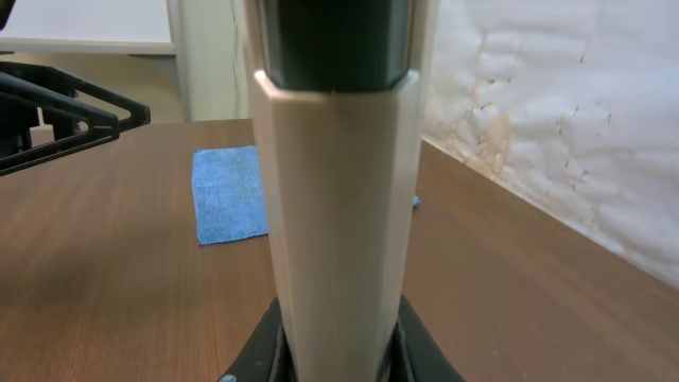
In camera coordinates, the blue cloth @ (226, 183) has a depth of 548 millimeters.
